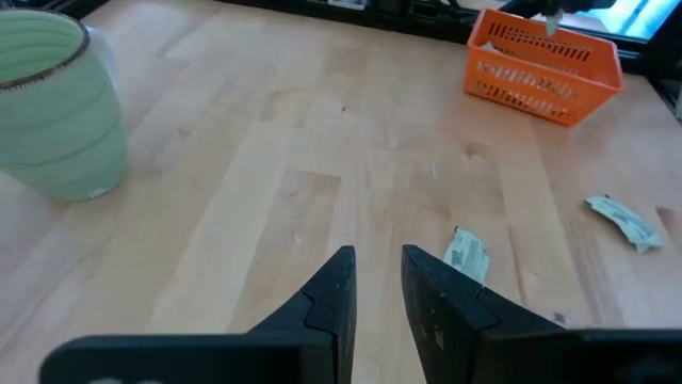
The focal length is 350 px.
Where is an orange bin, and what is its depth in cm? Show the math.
Pixel: (550, 75)
Opposite edges: (469, 49), (618, 92)
Size in pixels = sqrt((618 - 469)^2 + (92 - 49)^2) = 155 px
True size ≈ 14.4 cm
Distance = focal length * true size / size in pixels = 350 * 14.4 / 155 = 32.5 cm
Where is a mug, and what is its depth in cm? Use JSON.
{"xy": [62, 134], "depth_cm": 19.8}
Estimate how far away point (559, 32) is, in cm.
40.1
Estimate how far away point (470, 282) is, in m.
0.078
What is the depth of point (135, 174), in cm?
27.2
